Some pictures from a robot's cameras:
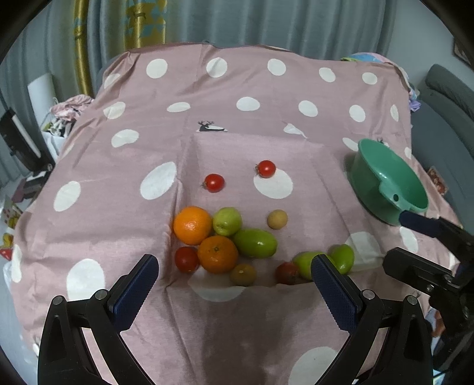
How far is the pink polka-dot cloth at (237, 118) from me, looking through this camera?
43.7 cm.
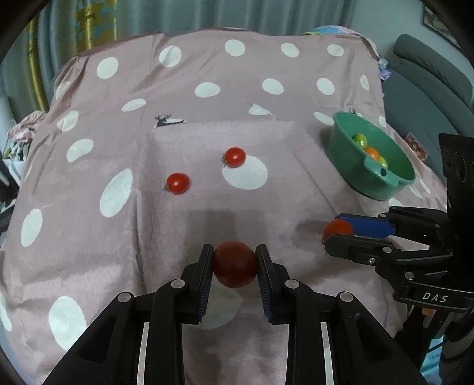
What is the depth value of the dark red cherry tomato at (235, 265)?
10.1 cm.
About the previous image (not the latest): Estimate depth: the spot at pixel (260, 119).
44.0 cm.
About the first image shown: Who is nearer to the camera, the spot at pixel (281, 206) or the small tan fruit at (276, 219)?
The small tan fruit at (276, 219).
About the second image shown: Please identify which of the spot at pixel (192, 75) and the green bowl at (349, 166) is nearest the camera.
The green bowl at (349, 166).
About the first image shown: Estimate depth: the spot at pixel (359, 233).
21.5 cm.
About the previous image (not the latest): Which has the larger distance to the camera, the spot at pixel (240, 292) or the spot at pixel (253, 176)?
The spot at pixel (253, 176).
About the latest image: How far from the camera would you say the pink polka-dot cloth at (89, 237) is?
17.2 cm.
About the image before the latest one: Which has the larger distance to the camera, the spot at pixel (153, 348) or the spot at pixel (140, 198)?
The spot at pixel (140, 198).
